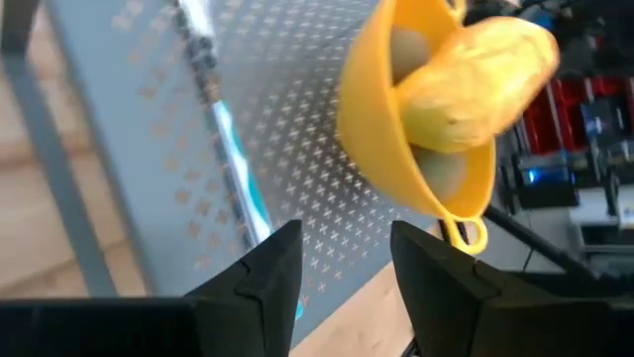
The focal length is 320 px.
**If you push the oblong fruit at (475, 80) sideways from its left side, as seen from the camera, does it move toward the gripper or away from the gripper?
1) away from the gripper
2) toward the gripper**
1

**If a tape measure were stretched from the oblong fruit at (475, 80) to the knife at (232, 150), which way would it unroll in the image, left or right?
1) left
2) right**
1

